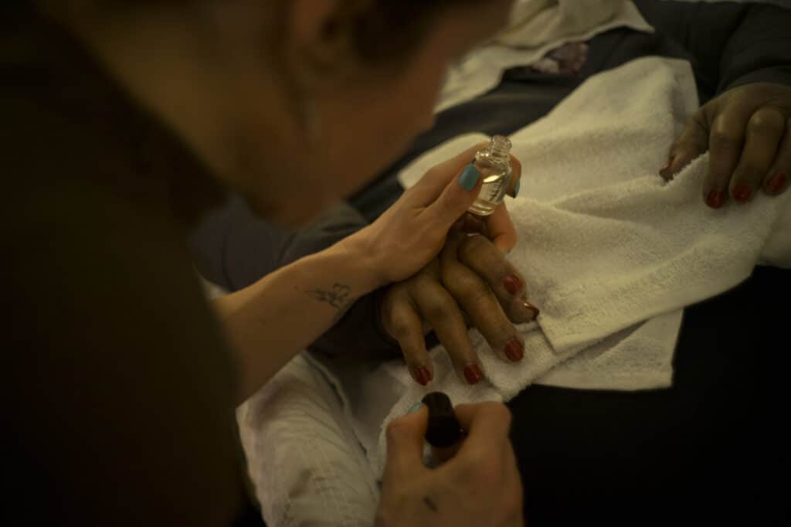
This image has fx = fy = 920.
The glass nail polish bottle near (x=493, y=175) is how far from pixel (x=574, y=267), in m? 0.092 metres
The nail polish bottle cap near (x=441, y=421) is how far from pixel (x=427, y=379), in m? 0.075 metres
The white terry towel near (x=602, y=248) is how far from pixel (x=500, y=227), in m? 0.076 metres
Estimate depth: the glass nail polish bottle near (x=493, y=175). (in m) 0.660 metres
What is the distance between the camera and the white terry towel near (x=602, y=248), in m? 0.682 metres
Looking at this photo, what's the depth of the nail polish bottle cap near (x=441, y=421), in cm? 57.7 centimetres
